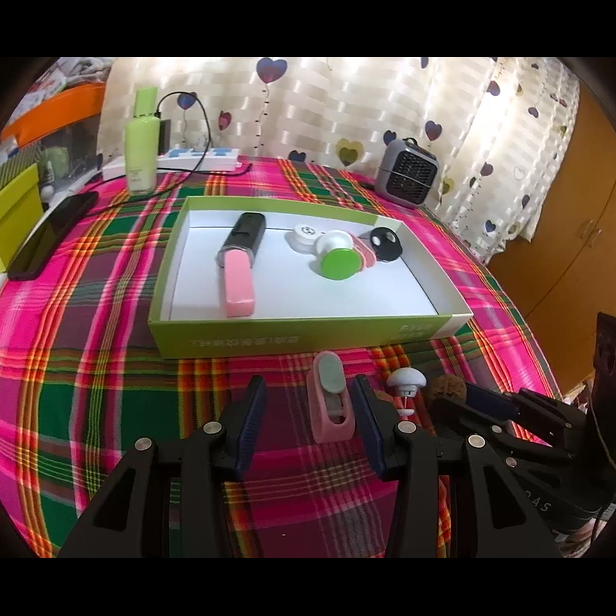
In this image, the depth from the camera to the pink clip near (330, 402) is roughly 11 cm.
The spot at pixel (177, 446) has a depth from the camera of 6 cm.
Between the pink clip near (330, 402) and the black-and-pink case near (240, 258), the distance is 11 cm.
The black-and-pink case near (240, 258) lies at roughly 16 cm from the camera.
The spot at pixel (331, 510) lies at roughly 9 cm from the camera.
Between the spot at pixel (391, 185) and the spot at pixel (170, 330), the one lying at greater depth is the spot at pixel (391, 185).
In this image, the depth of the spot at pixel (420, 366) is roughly 17 cm.
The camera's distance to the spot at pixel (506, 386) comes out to 18 cm.
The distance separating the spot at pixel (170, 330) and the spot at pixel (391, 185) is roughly 44 cm.
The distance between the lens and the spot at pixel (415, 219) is 40 cm.
